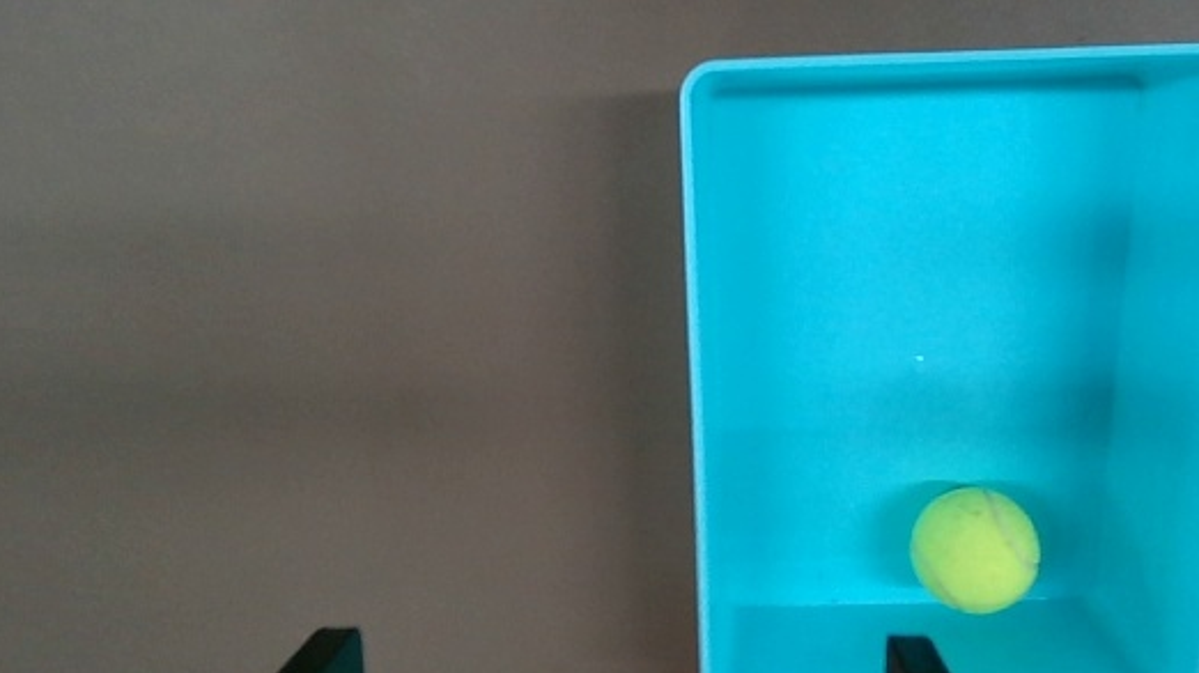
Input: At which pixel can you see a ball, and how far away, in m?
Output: (972,547), 0.456 m
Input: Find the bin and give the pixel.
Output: (697,375)
